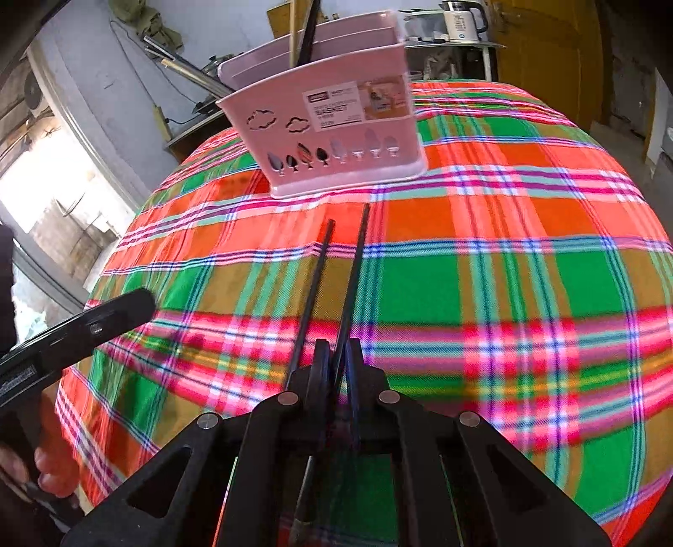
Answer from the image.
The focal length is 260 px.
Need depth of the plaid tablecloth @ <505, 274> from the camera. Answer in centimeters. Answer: 12.0
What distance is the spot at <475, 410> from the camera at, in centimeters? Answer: 9.2
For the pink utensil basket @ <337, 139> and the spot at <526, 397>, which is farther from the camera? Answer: pink utensil basket @ <337, 139>
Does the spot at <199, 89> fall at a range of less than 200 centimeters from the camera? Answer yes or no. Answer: yes
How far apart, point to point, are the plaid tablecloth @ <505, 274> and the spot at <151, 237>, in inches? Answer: 15.4
